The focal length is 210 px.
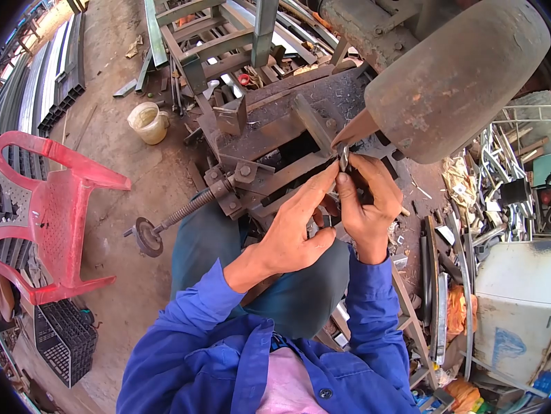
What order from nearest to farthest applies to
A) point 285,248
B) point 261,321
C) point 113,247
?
point 285,248
point 261,321
point 113,247

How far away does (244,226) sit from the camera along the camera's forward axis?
0.57 m

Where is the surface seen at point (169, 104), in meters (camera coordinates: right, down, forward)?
(-0.500, -0.479, 0.817)

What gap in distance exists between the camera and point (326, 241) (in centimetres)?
24.6

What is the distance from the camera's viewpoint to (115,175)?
2.208ft

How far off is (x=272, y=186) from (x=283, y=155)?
0.21 metres

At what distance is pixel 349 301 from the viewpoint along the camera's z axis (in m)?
0.34

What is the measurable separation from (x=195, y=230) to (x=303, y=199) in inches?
12.66

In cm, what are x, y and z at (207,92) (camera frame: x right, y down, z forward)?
(-31.3, -51.7, 82.8)

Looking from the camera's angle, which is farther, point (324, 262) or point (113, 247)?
point (113, 247)

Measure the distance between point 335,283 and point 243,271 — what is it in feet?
0.90

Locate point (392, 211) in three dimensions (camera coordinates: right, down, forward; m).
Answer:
(0.129, 0.005, 0.209)

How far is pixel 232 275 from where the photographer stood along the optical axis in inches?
11.46

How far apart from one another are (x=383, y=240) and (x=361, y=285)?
85mm

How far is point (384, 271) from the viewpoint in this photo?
27.5 centimetres

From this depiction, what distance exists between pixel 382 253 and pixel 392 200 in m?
0.11

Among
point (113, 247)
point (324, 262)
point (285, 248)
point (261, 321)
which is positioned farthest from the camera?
point (113, 247)

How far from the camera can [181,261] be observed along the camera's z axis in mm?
453

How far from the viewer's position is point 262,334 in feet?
0.97

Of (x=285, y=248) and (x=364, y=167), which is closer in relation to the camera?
(x=364, y=167)

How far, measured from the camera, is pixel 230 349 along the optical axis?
0.740 ft

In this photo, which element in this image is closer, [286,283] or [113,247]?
[286,283]

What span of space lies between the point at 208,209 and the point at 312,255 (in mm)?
320
